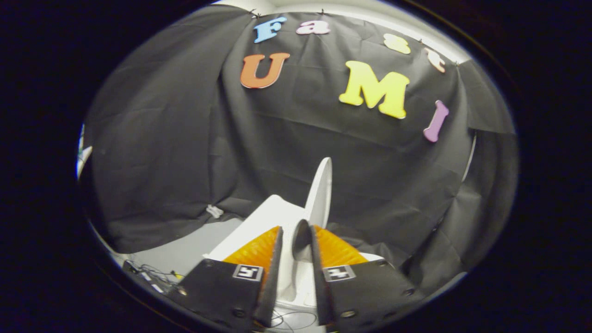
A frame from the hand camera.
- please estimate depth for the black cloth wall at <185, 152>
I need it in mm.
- It's roughly 735 mm from the lens.
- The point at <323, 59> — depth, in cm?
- About 63.6 cm from the camera.
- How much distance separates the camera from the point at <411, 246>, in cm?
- That's 79.6 cm.
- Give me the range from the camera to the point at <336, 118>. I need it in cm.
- 78.7 cm or so.
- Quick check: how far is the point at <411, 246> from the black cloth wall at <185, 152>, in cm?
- Roughly 188.2 cm in a straight line.
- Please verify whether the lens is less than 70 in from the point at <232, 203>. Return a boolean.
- True
